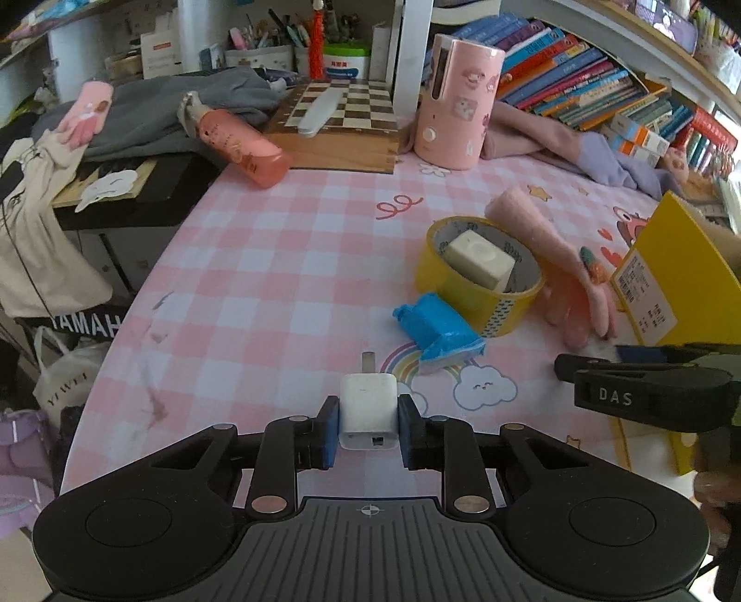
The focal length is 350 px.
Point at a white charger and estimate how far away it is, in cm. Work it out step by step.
Location: (369, 410)
Opposite edges: (339, 401), (397, 401)
Span in pixels = 397 − 339 = 58 px
Real span ≈ 2.3 cm
Depth = focal length × real span / span in pixels = 350 × 2.3 / 58 = 13.9 cm
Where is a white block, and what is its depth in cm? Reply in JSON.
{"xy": [480, 257], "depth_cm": 20.5}
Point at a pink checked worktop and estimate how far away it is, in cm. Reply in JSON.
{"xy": [278, 260], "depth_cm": 25.9}
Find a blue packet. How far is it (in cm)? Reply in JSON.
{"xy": [438, 332], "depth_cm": 20.2}
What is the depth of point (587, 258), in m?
0.195
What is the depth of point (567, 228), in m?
0.341
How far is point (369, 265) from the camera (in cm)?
26.4
